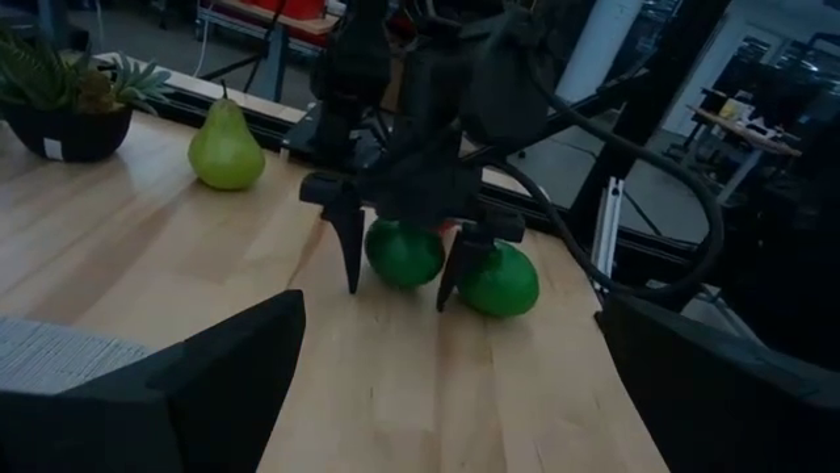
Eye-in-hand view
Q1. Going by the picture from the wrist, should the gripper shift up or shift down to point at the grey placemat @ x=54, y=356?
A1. down

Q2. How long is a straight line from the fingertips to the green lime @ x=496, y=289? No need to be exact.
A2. 280mm

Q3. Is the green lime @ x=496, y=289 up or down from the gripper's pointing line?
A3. down

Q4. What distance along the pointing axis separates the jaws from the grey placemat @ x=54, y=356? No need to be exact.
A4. 114mm

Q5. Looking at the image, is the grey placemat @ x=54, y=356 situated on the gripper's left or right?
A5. left

